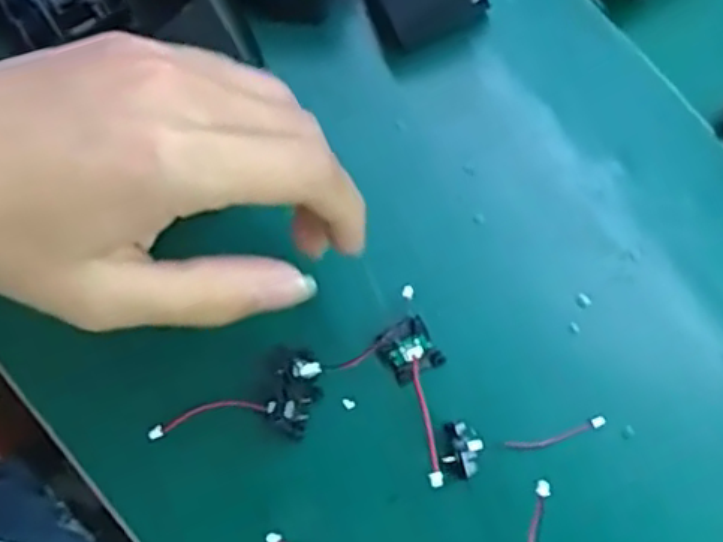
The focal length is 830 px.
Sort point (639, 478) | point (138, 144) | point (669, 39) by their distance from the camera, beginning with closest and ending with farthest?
point (138, 144) < point (639, 478) < point (669, 39)

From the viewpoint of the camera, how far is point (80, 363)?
0.35m

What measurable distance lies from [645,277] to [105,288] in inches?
8.72

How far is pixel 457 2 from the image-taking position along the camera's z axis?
0.35 meters

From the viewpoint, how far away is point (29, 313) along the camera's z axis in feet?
1.15

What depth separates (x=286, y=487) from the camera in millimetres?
347

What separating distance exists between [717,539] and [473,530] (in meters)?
0.10

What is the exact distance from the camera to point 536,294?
0.35 metres

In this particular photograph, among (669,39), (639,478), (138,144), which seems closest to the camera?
(138,144)

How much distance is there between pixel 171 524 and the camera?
1.147 feet

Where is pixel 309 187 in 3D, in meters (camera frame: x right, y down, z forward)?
(-0.014, -0.024, 0.243)

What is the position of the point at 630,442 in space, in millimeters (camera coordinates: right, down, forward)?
(112, 71, 335)

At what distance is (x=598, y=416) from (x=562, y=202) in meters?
0.09

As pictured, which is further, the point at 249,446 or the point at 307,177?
the point at 249,446

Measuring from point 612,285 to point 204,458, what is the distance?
7.35 inches

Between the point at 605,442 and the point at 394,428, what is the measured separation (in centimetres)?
8.8

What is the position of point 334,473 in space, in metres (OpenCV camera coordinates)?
(-0.010, 0.084, 0.347)

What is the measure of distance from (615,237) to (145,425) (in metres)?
0.21

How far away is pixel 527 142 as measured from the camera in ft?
1.18

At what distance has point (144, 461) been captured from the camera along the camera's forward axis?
35.3 cm

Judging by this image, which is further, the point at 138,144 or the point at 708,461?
the point at 708,461

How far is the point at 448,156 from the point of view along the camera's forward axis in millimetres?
361

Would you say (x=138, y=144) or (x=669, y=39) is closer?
(x=138, y=144)
